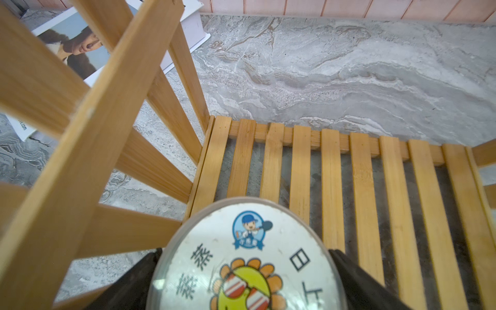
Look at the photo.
Input: What is the full left/right, up/down, forward/back move of the jaws toward the white LOEWE book? Reply in plain English.
Output: Go 24.5 cm to the left, 12.3 cm up and 22.5 cm forward.
Input: lateral offset of the labelled can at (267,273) from the end effector's fingertips. Reply in plain English.
Output: It's 0.9 cm to the right.
